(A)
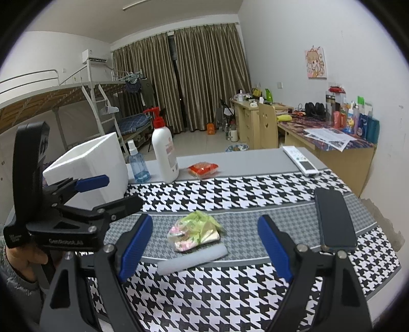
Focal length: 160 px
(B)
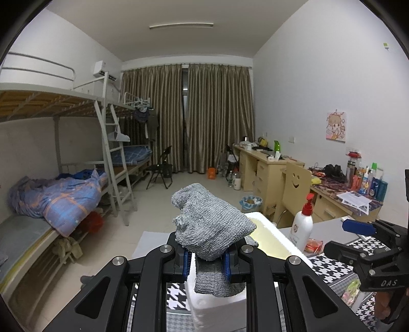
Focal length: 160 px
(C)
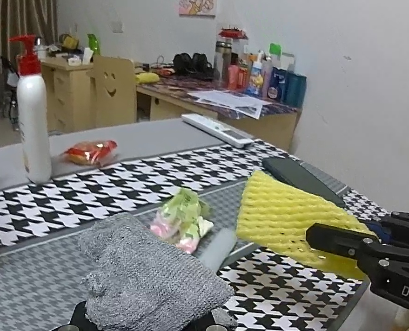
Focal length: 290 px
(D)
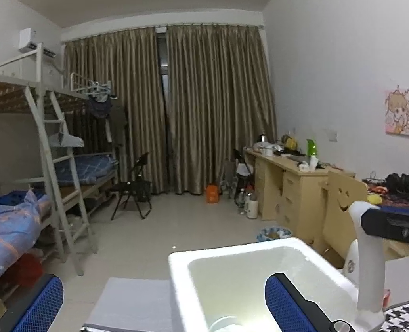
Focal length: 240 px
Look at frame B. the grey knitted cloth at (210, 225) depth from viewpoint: 7.9 cm
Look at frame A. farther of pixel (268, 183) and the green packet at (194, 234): pixel (268, 183)
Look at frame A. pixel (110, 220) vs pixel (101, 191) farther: pixel (101, 191)
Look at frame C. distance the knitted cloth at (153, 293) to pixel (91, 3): 295.1 cm
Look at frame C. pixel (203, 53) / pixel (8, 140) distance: 190.4 cm
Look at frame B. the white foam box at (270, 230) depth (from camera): 25.7 cm
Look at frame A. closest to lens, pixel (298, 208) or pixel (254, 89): pixel (298, 208)
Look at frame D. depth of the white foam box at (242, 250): 27.3 cm
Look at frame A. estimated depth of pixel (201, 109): 351.0 cm
